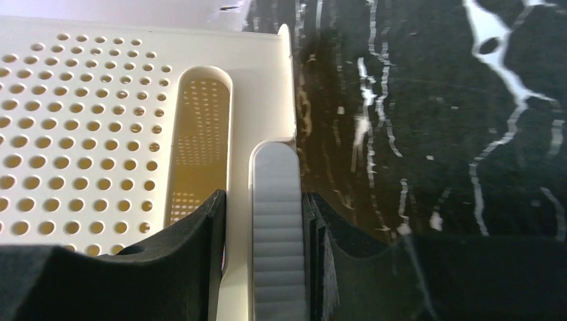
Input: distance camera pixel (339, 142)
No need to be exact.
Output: About 19 cm from the camera.
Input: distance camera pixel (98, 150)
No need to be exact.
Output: About 14 cm from the camera.
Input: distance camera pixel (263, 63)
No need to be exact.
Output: About 15 cm from the camera.
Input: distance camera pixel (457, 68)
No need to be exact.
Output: About 10 cm from the camera.
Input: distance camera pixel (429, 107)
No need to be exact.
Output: About 11 cm from the camera.
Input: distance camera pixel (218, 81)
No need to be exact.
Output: About 16 cm from the camera.
